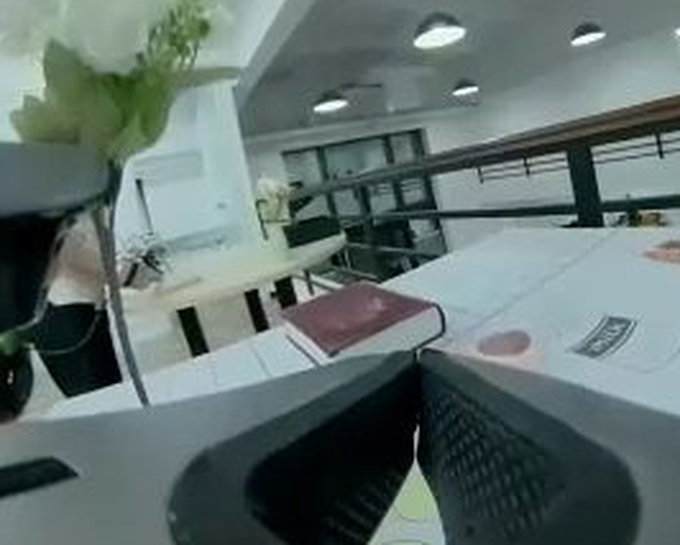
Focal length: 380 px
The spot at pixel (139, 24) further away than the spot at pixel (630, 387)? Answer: Nope.
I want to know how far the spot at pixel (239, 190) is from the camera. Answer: Roughly 379.9 centimetres.
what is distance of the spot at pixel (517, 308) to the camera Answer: Roughly 50.9 centimetres.
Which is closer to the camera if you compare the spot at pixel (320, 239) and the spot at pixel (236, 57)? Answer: The spot at pixel (320, 239).
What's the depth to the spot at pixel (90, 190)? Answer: Roughly 18.6 centimetres.
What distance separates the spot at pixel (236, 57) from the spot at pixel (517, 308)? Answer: Roughly 367.4 centimetres.
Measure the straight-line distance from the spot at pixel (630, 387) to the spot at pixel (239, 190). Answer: Roughly 383.5 centimetres.
